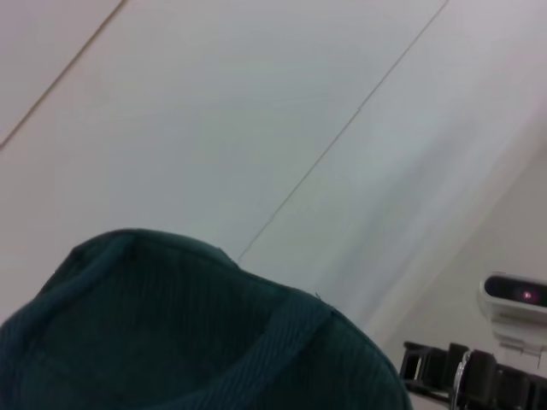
<question>Range to point [235, 24]?
A: 473 mm B: 1734 mm C: 906 mm</question>
<answer>A</answer>
<question>How far is point [18, 292] from point [117, 73]?
A: 997 mm B: 465 mm C: 217 mm D: 101 mm</question>
<answer>C</answer>
<question>From the camera's point of view, is point [18, 292] or point [377, 292] farther away?
A: point [377, 292] B: point [18, 292]</question>
<answer>A</answer>
<question>Of point [350, 260] and point [318, 234], which is a longer way from the camera?
A: point [350, 260] B: point [318, 234]</question>
<answer>A</answer>
<question>Which sits in front relative to the camera, point [117, 73] or point [489, 225]?
A: point [489, 225] B: point [117, 73]</question>
<answer>B</answer>
